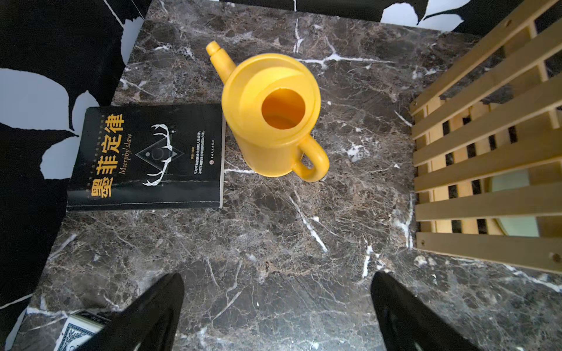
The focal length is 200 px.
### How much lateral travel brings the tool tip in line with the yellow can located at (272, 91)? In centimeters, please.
left: 0.4 centimetres

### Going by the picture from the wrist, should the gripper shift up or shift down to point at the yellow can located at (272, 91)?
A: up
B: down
A

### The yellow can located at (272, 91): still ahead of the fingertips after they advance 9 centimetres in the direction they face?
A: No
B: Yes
B

